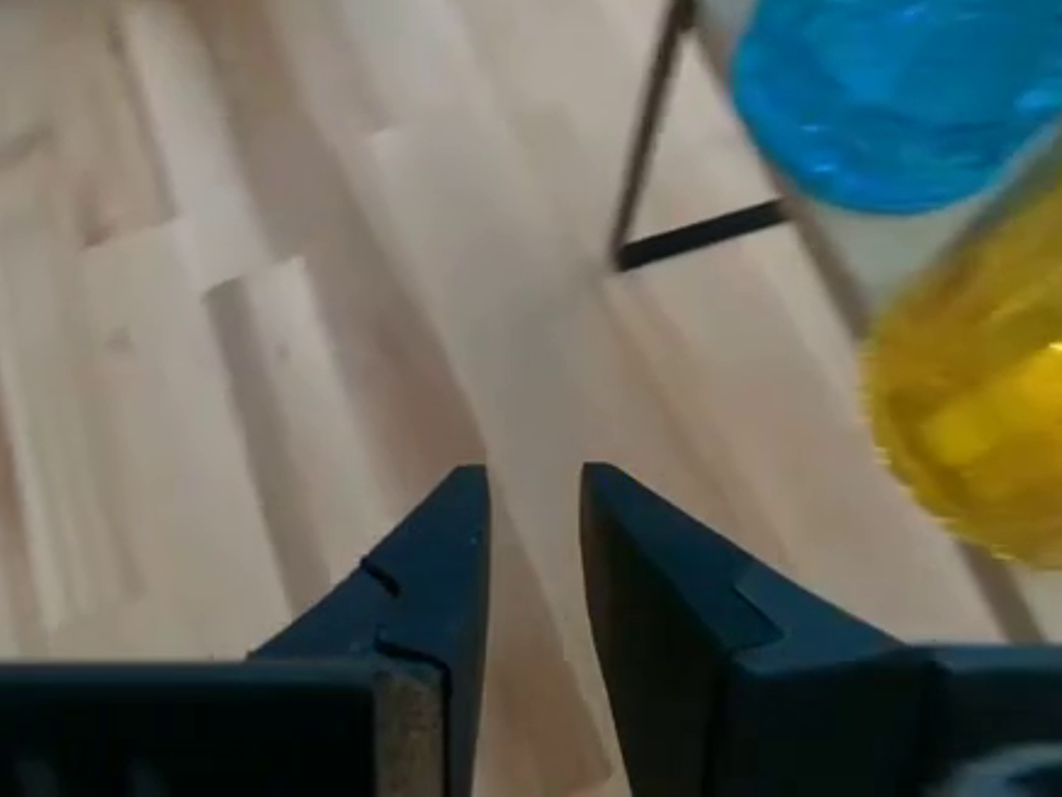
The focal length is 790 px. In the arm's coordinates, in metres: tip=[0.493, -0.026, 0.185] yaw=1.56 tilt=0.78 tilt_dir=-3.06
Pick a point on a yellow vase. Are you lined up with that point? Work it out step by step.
Yellow vase: pixel (1043, 355)
Going straight down, the gripper lands at: (533, 623)
Gap right in the image: about 0.071 m
Gap up in the image: about 0.018 m
Image right, in the arm's axes = (cos(yaw), sin(yaw)) = (cos(1.56), sin(1.56)) = (0.011, 1.000)
Image up, in the arm's axes = (-sin(yaw), cos(yaw)) = (-1.000, 0.011)
Move = gap right * image right + gap up * image up = 0.071 * (0.011, 1.000) + 0.018 * (-1.000, 0.011) = (-0.017, 0.071) m
New position = tip + move = (0.493, -0.026) + (-0.017, 0.071) = (0.476, 0.045) m
Distance to move = sqrt((-0.017)^2 + 0.071^2) = 0.073 m
Lined up (within 0.02 m)? 0.073 >= 0.02, so no
